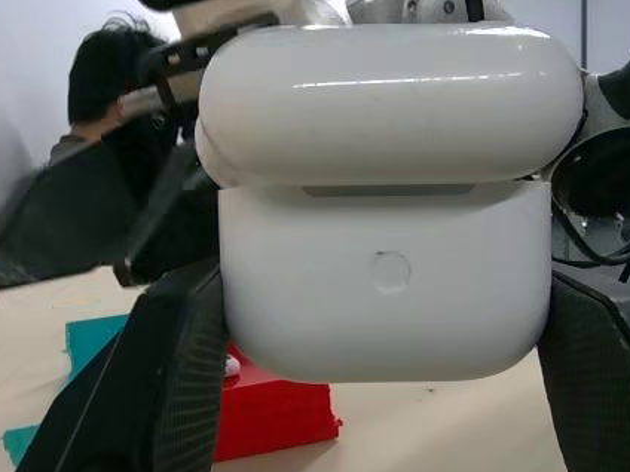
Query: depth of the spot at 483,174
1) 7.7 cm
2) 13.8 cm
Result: 1
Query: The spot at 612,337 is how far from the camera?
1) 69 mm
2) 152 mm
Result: 1
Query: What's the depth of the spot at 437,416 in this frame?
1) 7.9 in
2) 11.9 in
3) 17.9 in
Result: 2
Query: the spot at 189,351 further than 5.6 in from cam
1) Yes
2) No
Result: 2
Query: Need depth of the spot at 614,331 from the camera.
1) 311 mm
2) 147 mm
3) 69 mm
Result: 3
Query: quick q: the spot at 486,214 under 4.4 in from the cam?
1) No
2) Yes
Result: 2
